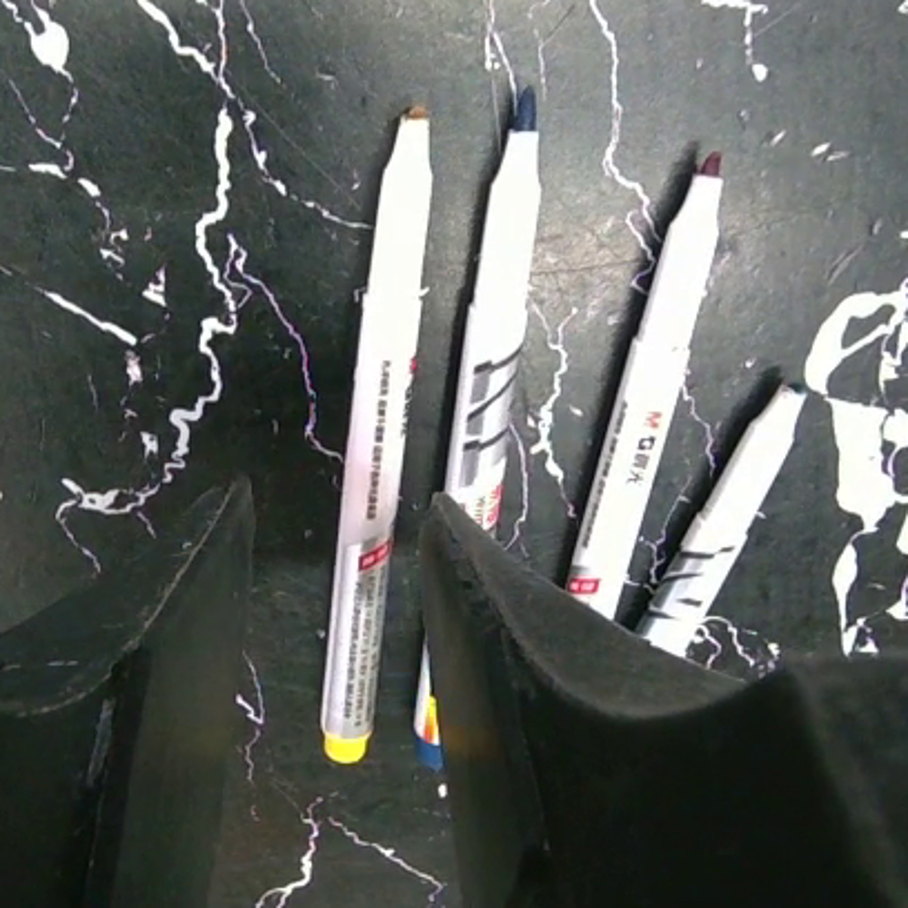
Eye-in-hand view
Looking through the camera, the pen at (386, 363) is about 0.152 m away.
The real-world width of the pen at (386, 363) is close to 0.010 m.
